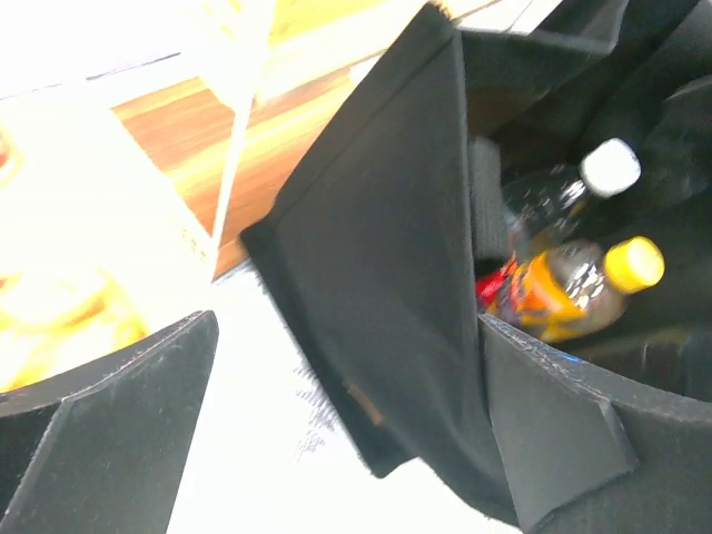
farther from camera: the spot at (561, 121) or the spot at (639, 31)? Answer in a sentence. The spot at (561, 121) is further away.
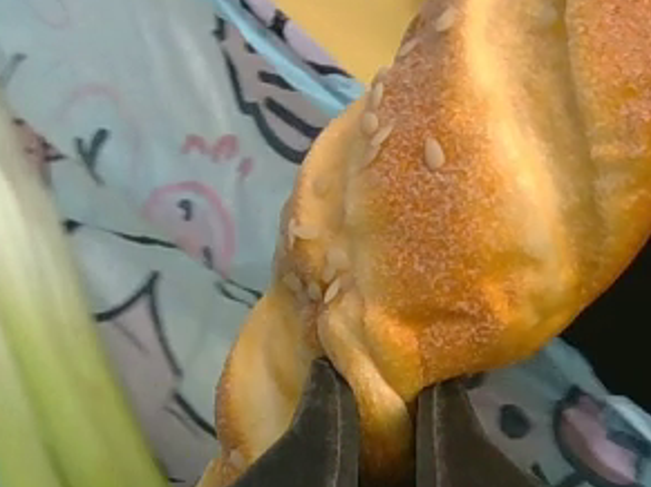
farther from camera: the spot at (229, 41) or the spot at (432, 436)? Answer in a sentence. The spot at (229, 41) is further away.
